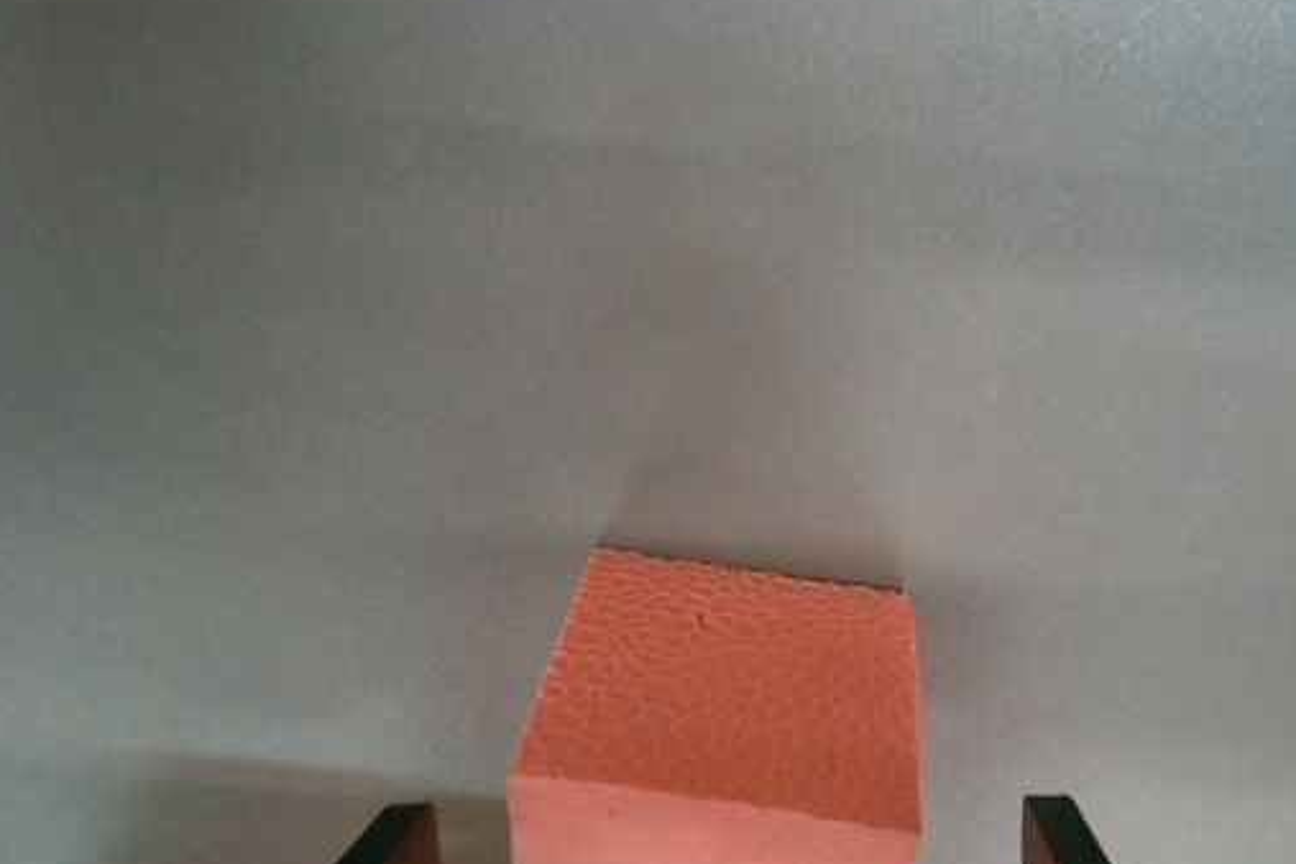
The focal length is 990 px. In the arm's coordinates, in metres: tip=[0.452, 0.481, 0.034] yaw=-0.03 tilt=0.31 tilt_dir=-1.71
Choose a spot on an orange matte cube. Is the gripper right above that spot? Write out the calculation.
Orange matte cube: pixel (717, 796)
Going straight down, the gripper lands at: (733, 816)
Error right in the image ≈ 0.000 m
Error up in the image ≈ 0.027 m
Image right, in the arm's axes = (cos(yaw), sin(yaw)) = (cos(-0.03), sin(-0.03)) = (1.000, -0.030)
Image up, in the arm's axes = (-sin(yaw), cos(yaw)) = (0.030, 1.000)
Move = error right · image right + error up · image up = 0.000 · (1.000, -0.030) + 0.027 · (0.030, 1.000) = (0.001, 0.027) m
Goal = tip + move = (0.452, 0.481) + (0.001, 0.027) = (0.453, 0.508) m
Distance to move = √(0.001² + 0.027²) = 0.027 m
Lined up (within 0.02 m)? 0.027 ≥ 0.02, so no
